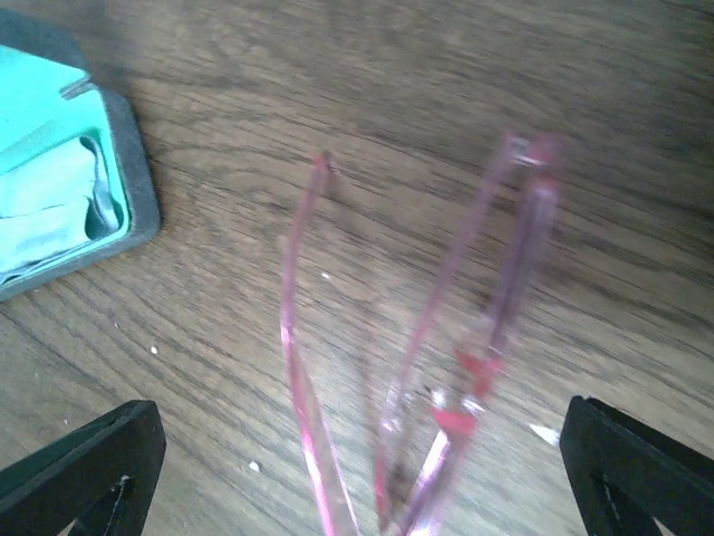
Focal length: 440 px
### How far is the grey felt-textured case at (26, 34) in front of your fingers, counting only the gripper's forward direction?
Approximately 9.8 centimetres.

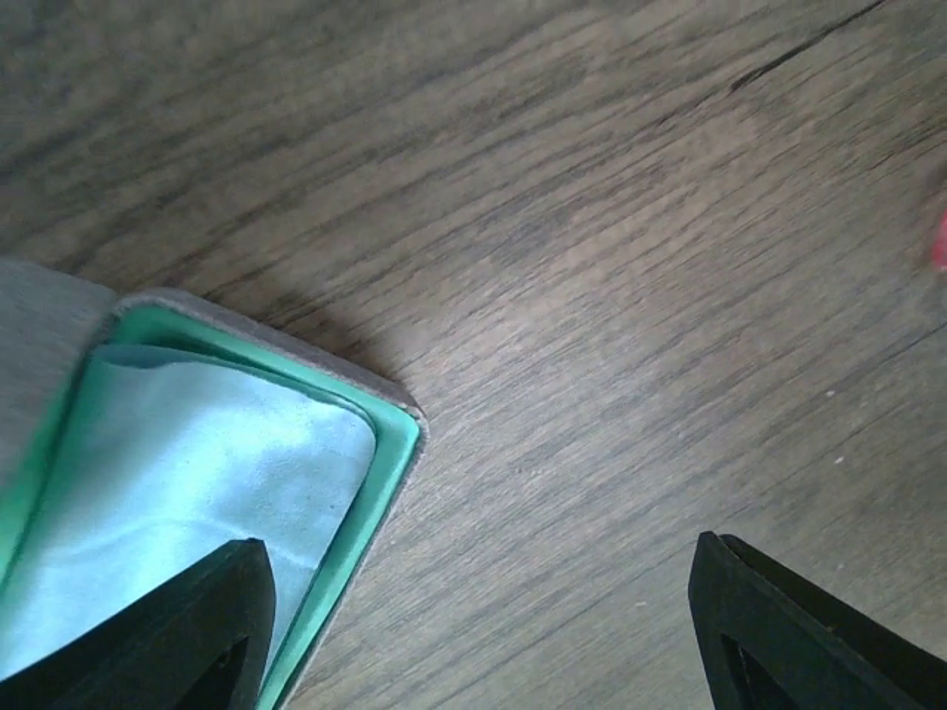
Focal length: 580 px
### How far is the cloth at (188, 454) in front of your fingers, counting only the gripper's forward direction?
Approximately 1.8 centimetres.

